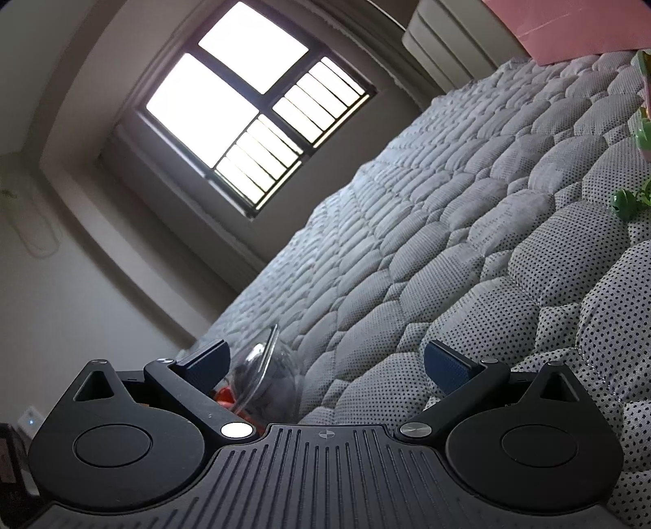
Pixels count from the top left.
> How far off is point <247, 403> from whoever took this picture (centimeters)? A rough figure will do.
around 21 centimeters
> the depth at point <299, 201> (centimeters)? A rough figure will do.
around 218 centimeters
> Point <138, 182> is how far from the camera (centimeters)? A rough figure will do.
around 213 centimeters
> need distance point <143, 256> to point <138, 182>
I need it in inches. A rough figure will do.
around 29 inches
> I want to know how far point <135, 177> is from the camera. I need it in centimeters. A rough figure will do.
around 212 centimeters
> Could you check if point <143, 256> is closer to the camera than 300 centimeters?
yep
